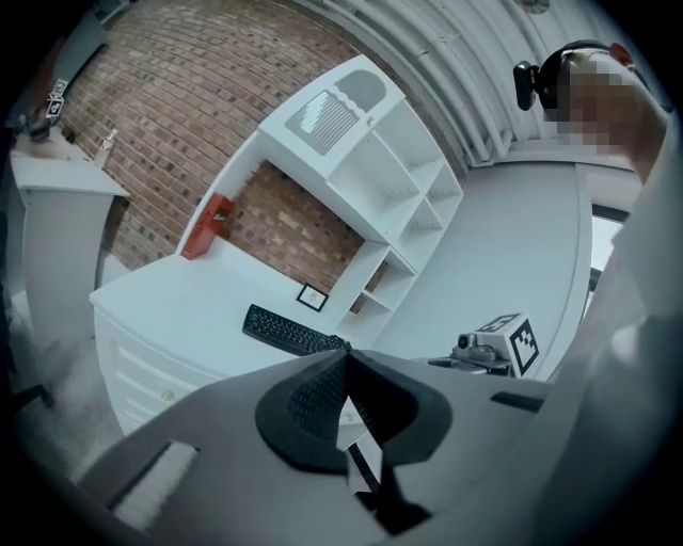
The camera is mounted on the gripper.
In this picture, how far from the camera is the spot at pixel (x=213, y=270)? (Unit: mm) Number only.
514
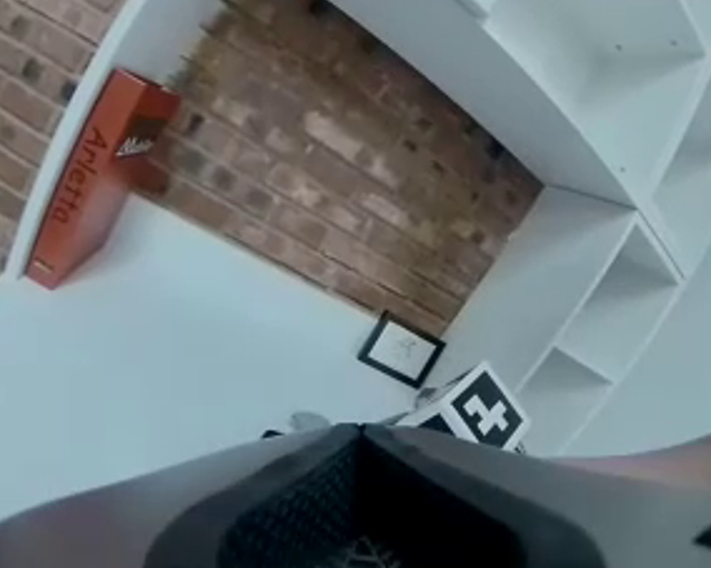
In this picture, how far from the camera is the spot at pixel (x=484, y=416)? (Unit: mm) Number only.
270
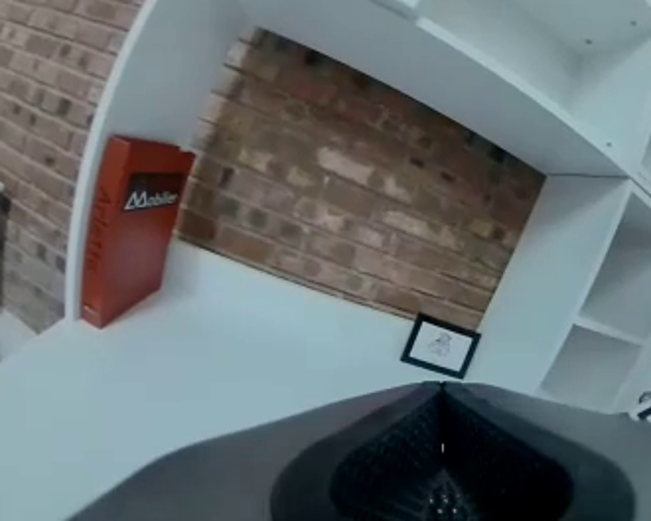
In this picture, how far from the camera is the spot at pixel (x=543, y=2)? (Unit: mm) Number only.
369
